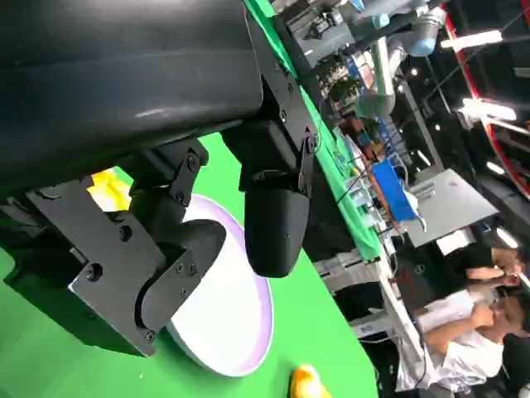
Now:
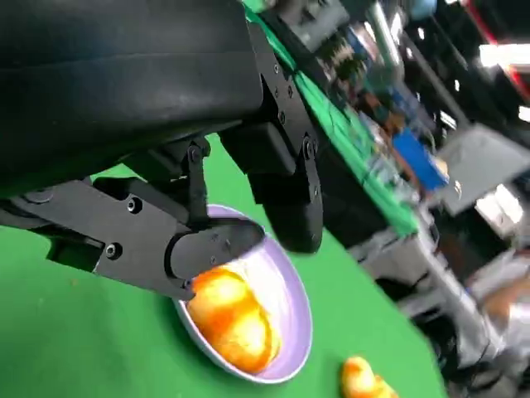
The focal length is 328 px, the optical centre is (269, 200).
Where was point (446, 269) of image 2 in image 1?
[398, 298]
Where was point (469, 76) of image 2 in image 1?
[450, 123]
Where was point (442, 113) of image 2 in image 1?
[419, 151]
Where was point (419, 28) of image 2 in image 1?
[413, 68]
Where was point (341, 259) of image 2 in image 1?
[307, 270]
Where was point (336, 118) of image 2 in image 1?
[324, 136]
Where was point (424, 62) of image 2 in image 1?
[412, 101]
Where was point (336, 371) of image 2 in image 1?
[288, 376]
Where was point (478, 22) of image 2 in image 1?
[466, 75]
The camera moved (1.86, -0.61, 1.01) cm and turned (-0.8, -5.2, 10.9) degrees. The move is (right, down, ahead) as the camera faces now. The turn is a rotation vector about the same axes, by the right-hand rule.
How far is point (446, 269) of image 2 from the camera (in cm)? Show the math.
In image 1: (398, 298)
Lens distortion: small
With the camera's turn undone = (398, 298) rotated by (0.8, 5.2, -10.9) degrees = (450, 267)
Disparity in x = 450 − 446 = 4 px, too small to triangulate
Depth by eye ≈ 122.0 cm
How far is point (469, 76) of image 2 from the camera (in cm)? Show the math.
In image 1: (450, 123)
Lens distortion: small
With the camera's turn undone = (450, 123) rotated by (0.8, 5.2, -10.9) degrees = (472, 76)
Disparity in x = 472 − 469 = 3 px, too small to triangulate
Depth by eye ≈ 466.0 cm
